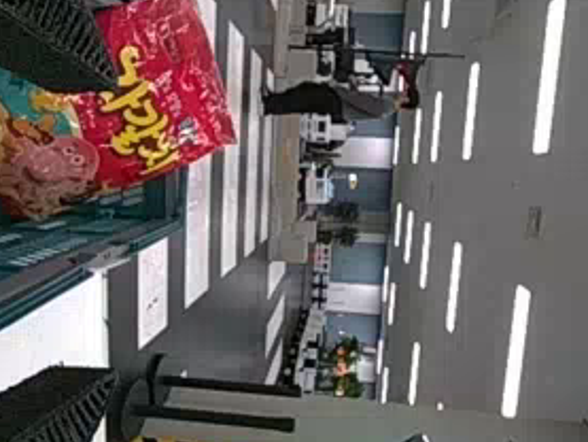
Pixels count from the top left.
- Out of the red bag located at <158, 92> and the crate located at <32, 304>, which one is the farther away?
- The red bag.
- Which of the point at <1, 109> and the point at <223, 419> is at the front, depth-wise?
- The point at <1, 109>.
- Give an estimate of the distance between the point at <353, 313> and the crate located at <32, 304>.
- 14.27 m.
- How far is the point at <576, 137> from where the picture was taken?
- 3.34 m.
